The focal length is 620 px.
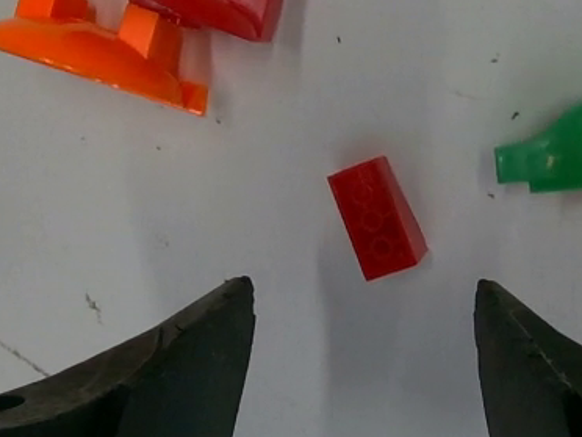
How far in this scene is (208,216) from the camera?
0.651ft

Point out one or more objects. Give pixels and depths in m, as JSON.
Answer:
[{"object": "small red brick", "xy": [377, 216], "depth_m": 0.170}]

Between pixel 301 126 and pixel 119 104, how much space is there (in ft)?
0.174

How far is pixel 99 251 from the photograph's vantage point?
21.5 centimetres

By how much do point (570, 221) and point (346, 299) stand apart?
0.075 m

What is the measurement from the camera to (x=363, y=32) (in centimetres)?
15.8

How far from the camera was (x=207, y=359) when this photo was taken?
115mm

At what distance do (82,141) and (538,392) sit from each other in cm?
15.7

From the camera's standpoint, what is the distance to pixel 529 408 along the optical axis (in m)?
0.085

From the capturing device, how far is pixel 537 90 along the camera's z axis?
154mm

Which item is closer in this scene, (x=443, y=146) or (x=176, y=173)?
(x=443, y=146)

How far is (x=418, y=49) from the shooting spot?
157 millimetres

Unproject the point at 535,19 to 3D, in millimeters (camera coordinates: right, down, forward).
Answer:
(61, -50, 146)

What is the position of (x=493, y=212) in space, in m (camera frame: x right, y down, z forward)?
(0.059, -0.002, 0.175)

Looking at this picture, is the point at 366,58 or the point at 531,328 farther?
the point at 366,58

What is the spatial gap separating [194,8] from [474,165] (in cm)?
8.5

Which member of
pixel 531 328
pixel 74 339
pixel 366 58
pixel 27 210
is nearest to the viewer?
pixel 531 328

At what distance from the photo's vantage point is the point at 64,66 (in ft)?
0.458
